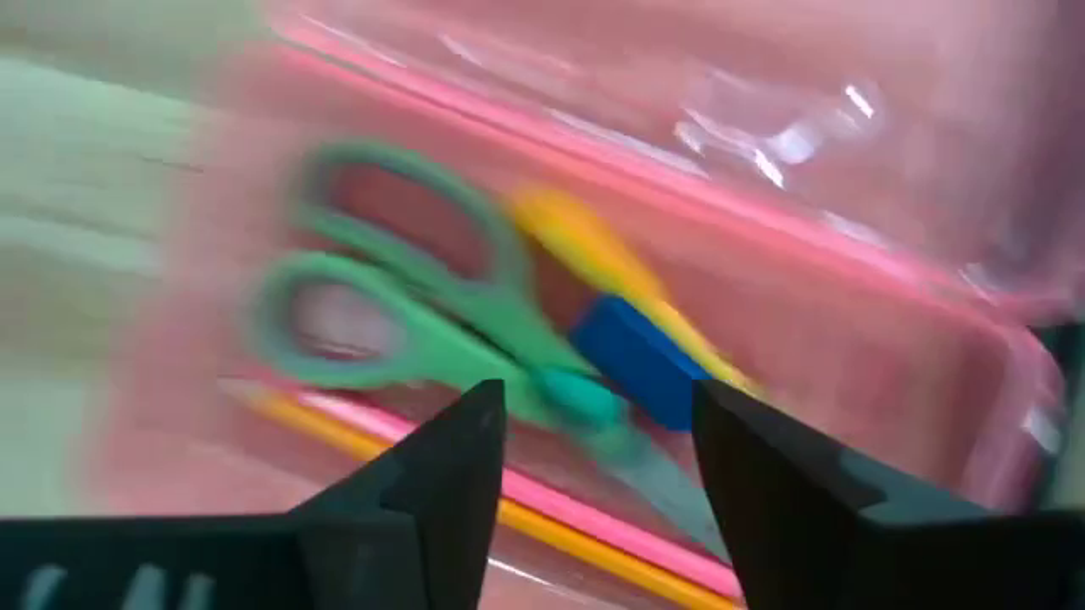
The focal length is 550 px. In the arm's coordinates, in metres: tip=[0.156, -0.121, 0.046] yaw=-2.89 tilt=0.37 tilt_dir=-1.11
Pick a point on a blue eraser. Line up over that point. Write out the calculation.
Blue eraser: at (641, 360)
Where the gripper would land: (604, 371)
Gap right in the image: about 0.010 m
Gap up in the image: about 0.004 m
Image right, in the arm's axes = (cos(yaw), sin(yaw)) = (cos(-2.89), sin(-2.89)) = (-0.969, -0.249)
Image up, in the arm's axes = (-sin(yaw), cos(yaw)) = (0.249, -0.969)
Move = gap right * image right + gap up * image up = 0.010 * (-0.969, -0.249) + 0.004 * (0.249, -0.969) = (-0.009, -0.006) m
Goal = tip + move = (0.156, -0.121) + (-0.009, -0.006) = (0.147, -0.127) m
Distance to move = sqrt((-0.009)^2 + (-0.006)^2) = 0.011 m
Lined up to begin with (within 0.02 m)? 0.011 < 0.02, so yes
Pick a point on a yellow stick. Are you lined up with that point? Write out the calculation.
Yellow stick: at (584, 246)
Where the gripper would land: (604, 371)
Gap right in the image: about -0.006 m
Gap up in the image: about 0.036 m
Image right, in the arm's axes = (cos(yaw), sin(yaw)) = (cos(-2.89), sin(-2.89)) = (-0.969, -0.249)
Image up, in the arm's axes = (-sin(yaw), cos(yaw)) = (0.249, -0.969)
Move = gap right * image right + gap up * image up = -0.006 * (-0.969, -0.249) + 0.036 * (0.249, -0.969) = (0.015, -0.033) m
Goal = tip + move = (0.156, -0.121) + (0.015, -0.033) = (0.171, -0.154) m
Distance to move = sqrt(0.015^2 + (-0.033)^2) = 0.036 m
Lined up (within 0.02 m)? 0.036 >= 0.02, so no
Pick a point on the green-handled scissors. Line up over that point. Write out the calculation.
Green-handled scissors: at (399, 322)
Where the gripper would land: (604, 371)
Gap right in the image: about -0.062 m
Gap up in the image: about 0.013 m
Image right, in the arm's axes = (cos(yaw), sin(yaw)) = (cos(-2.89), sin(-2.89)) = (-0.969, -0.249)
Image up, in the arm's axes = (-sin(yaw), cos(yaw)) = (0.249, -0.969)
Move = gap right * image right + gap up * image up = -0.062 * (-0.969, -0.249) + 0.013 * (0.249, -0.969) = (0.063, 0.003) m
Goal = tip + move = (0.156, -0.121) + (0.063, 0.003) = (0.219, -0.118) m
Distance to move = sqrt(0.063^2 + 0.003^2) = 0.063 m
Lined up to begin with (within 0.02 m)? 0.063 >= 0.02, so no
